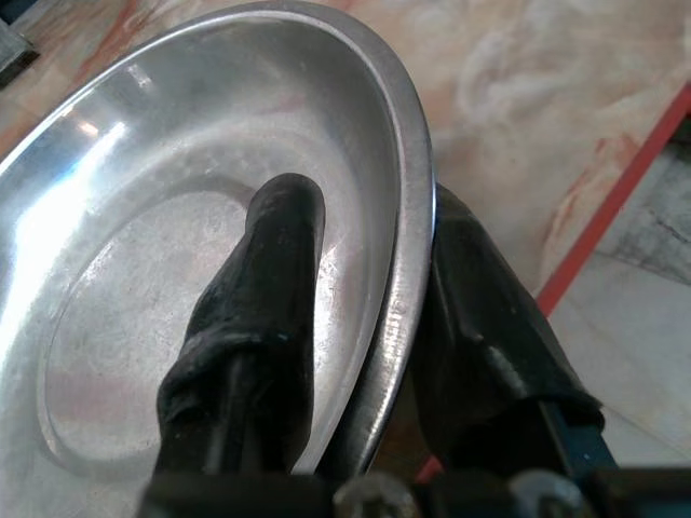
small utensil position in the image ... not visible
spatial distance the plate at x=141, y=271 to pixel x=297, y=119 ... 8 centimetres
